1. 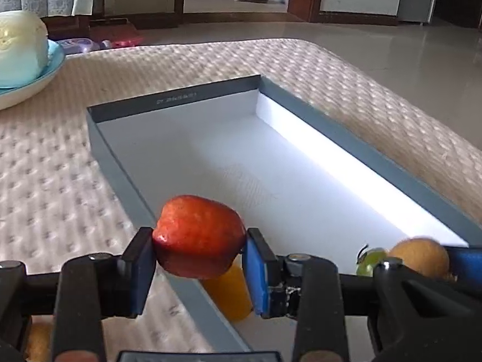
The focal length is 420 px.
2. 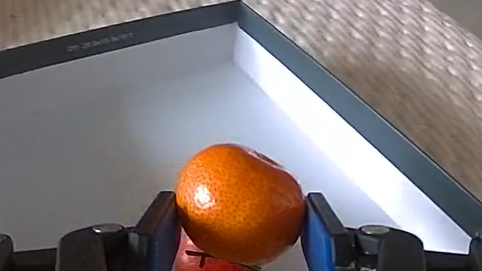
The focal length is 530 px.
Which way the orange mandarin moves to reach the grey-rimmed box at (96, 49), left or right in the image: left.
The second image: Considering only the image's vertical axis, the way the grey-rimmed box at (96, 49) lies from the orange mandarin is up.
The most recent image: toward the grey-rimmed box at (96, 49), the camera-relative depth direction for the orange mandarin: farther
